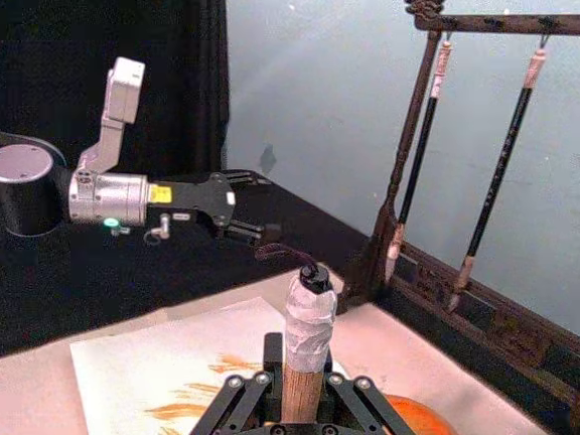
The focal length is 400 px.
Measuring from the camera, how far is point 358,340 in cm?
45.9

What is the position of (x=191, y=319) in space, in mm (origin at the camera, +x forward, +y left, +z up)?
(460, 115, -120)

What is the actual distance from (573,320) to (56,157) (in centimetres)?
62.1

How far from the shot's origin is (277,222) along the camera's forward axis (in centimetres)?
73.7

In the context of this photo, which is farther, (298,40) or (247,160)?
(247,160)

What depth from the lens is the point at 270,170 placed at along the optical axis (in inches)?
37.36

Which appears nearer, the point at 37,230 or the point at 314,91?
the point at 37,230

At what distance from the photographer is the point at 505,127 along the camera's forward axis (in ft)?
1.64

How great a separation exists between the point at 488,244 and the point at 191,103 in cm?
78.6

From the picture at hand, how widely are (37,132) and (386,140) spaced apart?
75.5cm

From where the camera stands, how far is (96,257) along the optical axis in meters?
0.57

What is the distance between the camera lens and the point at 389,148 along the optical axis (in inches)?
25.76

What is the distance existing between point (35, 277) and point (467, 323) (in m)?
0.53

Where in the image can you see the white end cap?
(310,322)

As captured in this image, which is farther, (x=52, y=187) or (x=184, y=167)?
(x=184, y=167)

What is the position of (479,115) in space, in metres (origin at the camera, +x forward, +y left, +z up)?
(0.525, -0.249, 0.134)

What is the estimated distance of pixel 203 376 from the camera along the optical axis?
0.38m

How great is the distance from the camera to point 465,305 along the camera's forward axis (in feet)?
1.50
